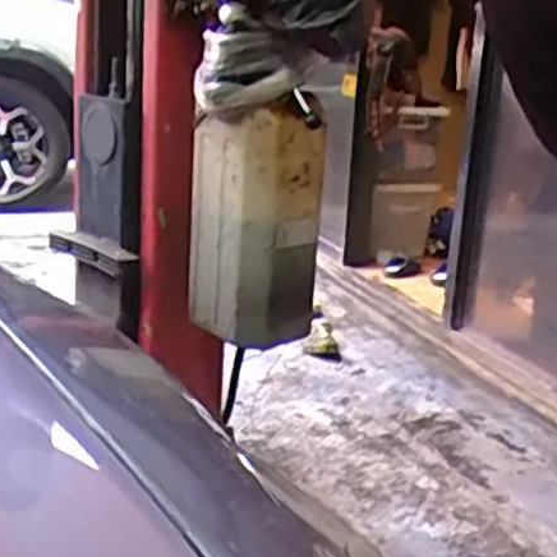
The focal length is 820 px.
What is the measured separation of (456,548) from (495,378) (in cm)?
102.6

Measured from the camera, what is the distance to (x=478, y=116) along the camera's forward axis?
9.366 ft

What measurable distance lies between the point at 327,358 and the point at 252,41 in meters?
1.73

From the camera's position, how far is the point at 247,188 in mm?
1349

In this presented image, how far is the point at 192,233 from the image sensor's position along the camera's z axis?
1.53 m

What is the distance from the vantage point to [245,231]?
4.495ft

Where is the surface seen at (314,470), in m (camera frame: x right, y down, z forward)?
(0.092, 0.486, 2.070)

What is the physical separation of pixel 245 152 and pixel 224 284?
24.1 centimetres

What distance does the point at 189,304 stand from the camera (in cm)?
155.6

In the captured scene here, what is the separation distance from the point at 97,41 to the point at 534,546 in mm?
1408

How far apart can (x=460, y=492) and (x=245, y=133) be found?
1131mm

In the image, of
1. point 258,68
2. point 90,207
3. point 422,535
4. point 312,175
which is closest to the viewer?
point 258,68

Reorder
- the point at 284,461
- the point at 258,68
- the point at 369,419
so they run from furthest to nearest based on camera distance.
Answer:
the point at 369,419 → the point at 284,461 → the point at 258,68

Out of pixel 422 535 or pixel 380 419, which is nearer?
pixel 422 535

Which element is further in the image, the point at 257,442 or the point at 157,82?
the point at 257,442

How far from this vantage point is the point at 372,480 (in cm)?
203.9

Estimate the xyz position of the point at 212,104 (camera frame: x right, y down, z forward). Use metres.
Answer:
(-0.106, -0.281, 1.315)

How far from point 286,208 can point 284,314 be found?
193 mm

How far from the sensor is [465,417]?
8.023ft

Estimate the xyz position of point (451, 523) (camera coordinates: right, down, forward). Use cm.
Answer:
(39.8, 56.3, 187.1)

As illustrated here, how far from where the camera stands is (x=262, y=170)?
1.33 m

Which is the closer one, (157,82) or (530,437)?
(157,82)

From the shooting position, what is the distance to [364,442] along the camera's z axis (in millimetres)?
2242
